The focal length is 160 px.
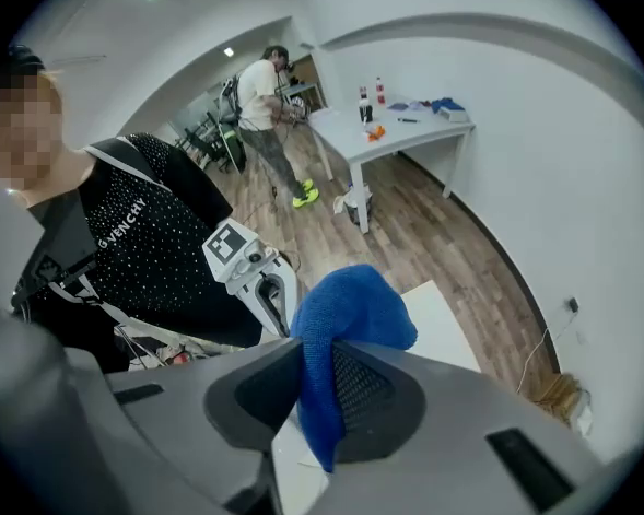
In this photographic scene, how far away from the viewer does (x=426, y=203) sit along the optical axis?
144.3 cm

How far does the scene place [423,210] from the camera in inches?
56.04

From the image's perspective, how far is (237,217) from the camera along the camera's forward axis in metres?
2.26

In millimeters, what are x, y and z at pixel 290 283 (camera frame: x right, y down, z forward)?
(-47, 39, 239)

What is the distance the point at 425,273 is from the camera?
3.864 feet

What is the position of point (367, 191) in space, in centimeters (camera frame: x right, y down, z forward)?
(38.1, -54.3, 129.6)

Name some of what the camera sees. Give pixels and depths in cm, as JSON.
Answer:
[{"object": "cloth", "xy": [348, 308], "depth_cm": 9.9}]

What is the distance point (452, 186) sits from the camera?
1288 millimetres

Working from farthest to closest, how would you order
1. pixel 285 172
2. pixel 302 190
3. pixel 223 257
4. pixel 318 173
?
pixel 318 173 → pixel 302 190 → pixel 285 172 → pixel 223 257

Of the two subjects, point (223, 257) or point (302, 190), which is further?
point (302, 190)

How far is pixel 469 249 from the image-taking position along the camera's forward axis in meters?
1.13

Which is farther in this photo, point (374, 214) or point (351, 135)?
point (374, 214)

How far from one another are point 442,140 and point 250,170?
3.11m

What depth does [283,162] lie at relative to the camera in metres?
1.38

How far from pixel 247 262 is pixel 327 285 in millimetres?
180

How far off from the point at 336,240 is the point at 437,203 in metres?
1.08

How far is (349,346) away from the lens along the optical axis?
0.08 metres

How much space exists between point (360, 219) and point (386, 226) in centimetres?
31.0
